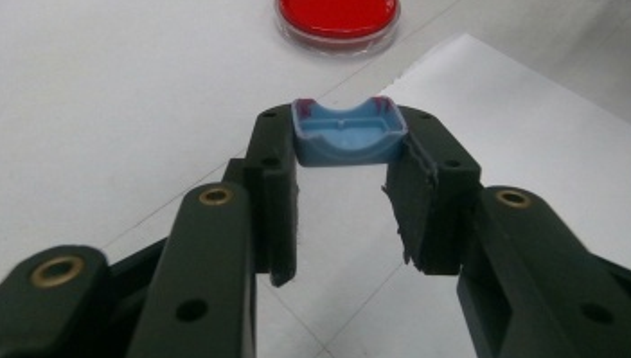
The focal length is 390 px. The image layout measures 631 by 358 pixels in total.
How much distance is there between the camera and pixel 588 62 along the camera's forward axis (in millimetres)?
242

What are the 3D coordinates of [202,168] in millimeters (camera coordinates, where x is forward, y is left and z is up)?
(188, 54, 5)

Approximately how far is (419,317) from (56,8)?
0.291 metres

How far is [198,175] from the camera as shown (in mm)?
185

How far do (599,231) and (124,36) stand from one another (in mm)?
280

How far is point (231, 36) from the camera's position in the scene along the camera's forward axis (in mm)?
245

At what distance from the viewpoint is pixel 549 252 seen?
63mm

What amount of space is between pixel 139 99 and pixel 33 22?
10.8cm

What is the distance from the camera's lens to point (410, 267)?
16.2cm

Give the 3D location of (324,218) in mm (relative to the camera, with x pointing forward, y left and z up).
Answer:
(175, -4, -18)

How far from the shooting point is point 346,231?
0.171m

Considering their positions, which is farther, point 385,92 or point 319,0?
point 319,0

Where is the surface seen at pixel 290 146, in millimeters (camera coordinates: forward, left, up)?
(89, 6, 7)

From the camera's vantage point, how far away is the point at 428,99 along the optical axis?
0.218 metres

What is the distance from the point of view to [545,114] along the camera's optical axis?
0.214m

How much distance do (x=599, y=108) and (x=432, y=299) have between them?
0.157m

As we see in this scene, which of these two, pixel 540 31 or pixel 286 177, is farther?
pixel 540 31

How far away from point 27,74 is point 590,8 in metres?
0.371

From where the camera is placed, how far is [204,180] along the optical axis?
18.4cm

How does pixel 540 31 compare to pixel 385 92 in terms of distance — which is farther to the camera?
pixel 540 31

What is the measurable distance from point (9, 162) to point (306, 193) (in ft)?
0.470

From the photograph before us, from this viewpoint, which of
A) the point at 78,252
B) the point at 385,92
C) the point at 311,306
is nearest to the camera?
the point at 78,252

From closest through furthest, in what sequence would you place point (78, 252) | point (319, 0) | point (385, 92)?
point (78, 252) → point (385, 92) → point (319, 0)
